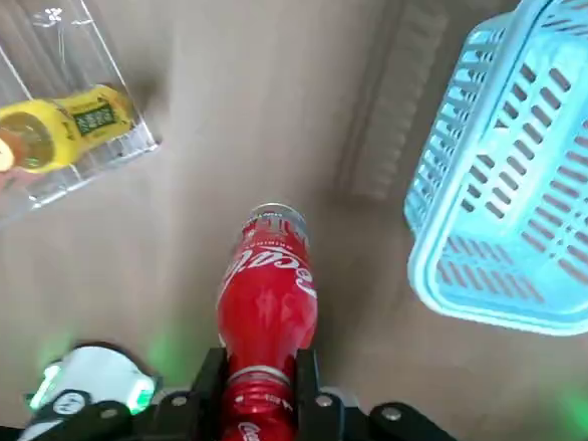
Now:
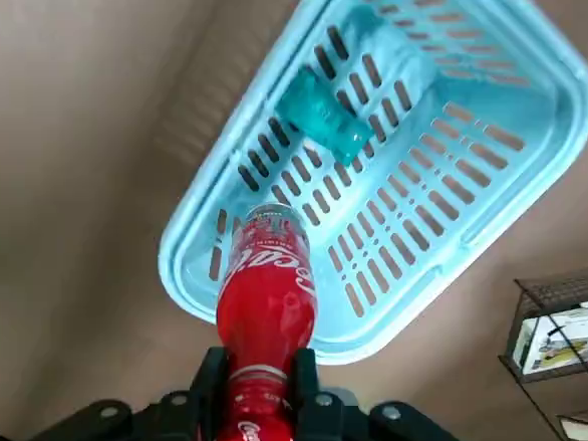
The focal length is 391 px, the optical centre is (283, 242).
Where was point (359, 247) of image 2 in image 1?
[558, 225]
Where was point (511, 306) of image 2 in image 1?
out of view
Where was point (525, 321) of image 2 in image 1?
out of view
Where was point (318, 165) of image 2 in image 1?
[492, 165]
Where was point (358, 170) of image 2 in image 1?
[531, 157]
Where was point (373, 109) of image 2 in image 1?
[534, 102]
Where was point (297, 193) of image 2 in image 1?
[478, 195]
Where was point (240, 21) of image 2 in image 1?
[402, 76]
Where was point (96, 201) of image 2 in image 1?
[313, 249]
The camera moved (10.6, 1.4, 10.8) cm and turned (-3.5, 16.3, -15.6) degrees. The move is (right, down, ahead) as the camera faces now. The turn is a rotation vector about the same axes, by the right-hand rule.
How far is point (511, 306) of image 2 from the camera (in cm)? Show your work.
Match in image 1: out of view, so can't triangulate
Depth by eye ≈ 62.8 cm
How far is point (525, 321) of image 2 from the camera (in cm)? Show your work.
Match in image 1: out of view, so can't triangulate
Depth by eye ≈ 63.0 cm
